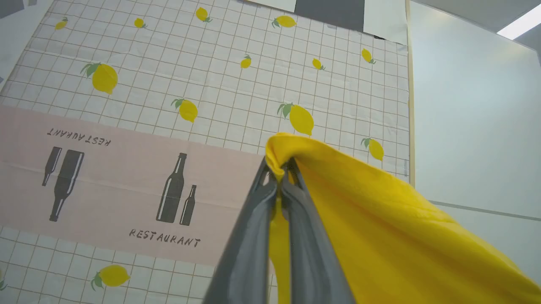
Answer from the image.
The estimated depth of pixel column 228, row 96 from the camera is 564 mm.
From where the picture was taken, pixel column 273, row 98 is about 584 mm away.
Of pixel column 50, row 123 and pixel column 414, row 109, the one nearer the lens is pixel column 50, row 123.
